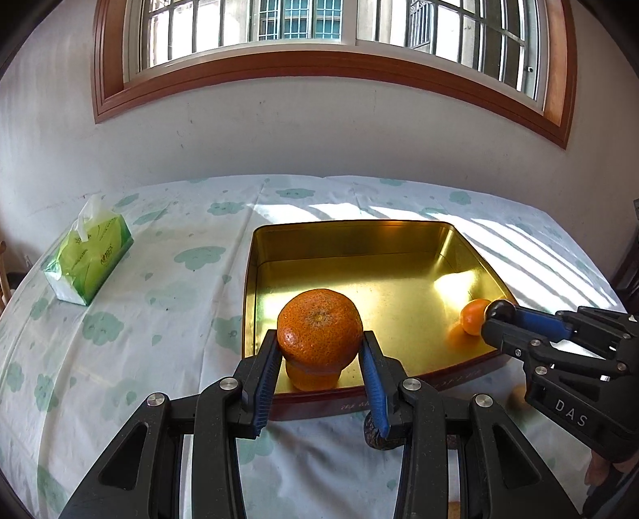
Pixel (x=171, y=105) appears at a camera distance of 476 mm.
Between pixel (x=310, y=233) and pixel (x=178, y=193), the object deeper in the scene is pixel (x=178, y=193).
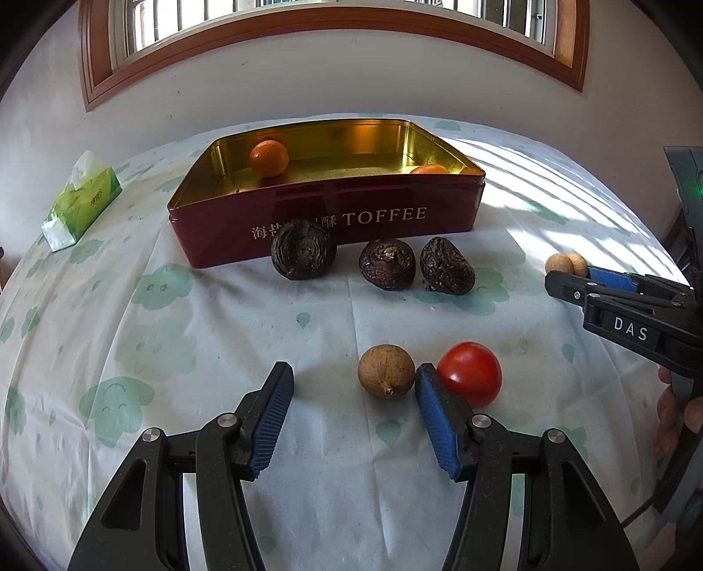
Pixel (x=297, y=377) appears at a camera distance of 125 mm.
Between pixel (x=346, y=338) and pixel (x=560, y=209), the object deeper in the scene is pixel (x=560, y=209).
